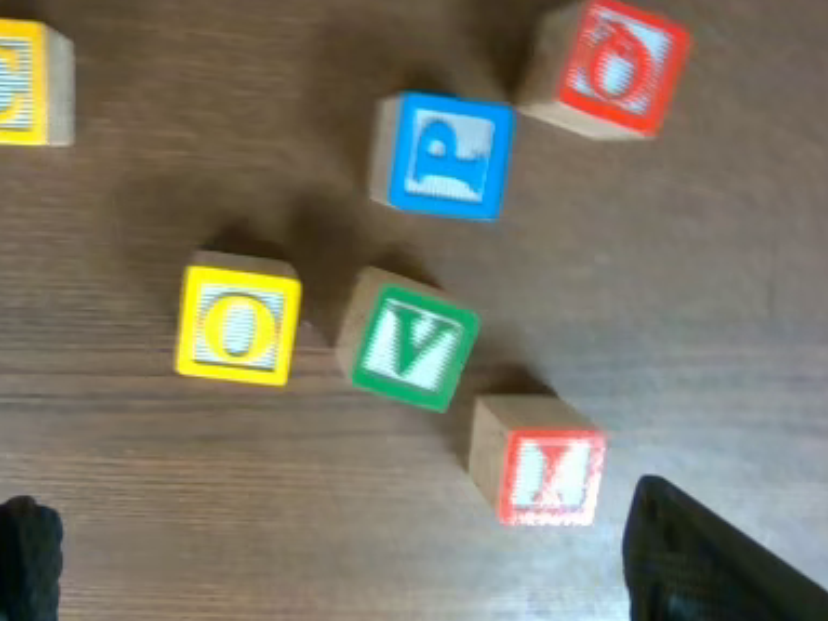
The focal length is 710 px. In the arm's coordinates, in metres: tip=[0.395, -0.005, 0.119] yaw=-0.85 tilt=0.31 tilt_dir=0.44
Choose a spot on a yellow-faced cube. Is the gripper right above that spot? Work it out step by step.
Yellow-faced cube: at (238, 323)
Spot straight below the gripper: (282, 352)
Offset right in the image ≈ -0.012 m
Offset up in the image ≈ 0.008 m
Image right, in the arm's axes = (cos(yaw), sin(yaw)) = (cos(-0.85), sin(-0.85)) = (0.660, -0.751)
Image up, in the arm's axes = (-sin(yaw), cos(yaw)) = (0.751, 0.660)
Move = offset right × image right + offset up × image up = -0.012 × (0.660, -0.751) + 0.008 × (0.751, 0.660) = (-0.002, 0.014) m
New position = tip + move = (0.395, -0.005) + (-0.002, 0.014) = (0.393, 0.009) m
Distance to move = √((-0.002)² + 0.014²) = 0.014 m
Lined up (within 0.02 m)? 0.014 < 0.02, so yes
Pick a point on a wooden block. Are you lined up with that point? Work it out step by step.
Wooden block: at (537, 459)
Spot straight below the gripper: (282, 352)
Offset right in the image ≈ 0.075 m
Offset up in the image ≈ -0.035 m
Image right, in the arm's axes = (cos(yaw), sin(yaw)) = (cos(-0.85), sin(-0.85)) = (0.660, -0.751)
Image up, in the arm's axes = (-sin(yaw), cos(yaw)) = (0.751, 0.660)
Move = offset right × image right + offset up × image up = 0.075 × (0.660, -0.751) + (-0.035) × (0.751, 0.660) = (0.023, -0.079) m
New position = tip + move = (0.395, -0.005) + (0.023, -0.079) = (0.418, -0.084) m
Distance to move = √(0.023² + (-0.079)²) = 0.082 m
Lined up (within 0.02 m)? 0.082 ≥ 0.02, so no
